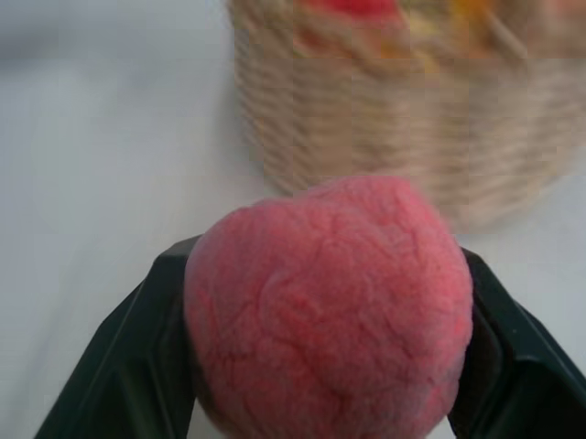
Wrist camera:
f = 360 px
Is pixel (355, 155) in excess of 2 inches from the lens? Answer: yes
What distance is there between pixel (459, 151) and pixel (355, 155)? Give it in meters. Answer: about 0.040 meters
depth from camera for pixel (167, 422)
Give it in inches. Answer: about 2.4 inches
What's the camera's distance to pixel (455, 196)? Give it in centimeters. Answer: about 15.8 centimeters
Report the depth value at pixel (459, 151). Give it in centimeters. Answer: about 14.0 centimeters
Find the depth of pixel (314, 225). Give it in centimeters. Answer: about 6.0 centimeters
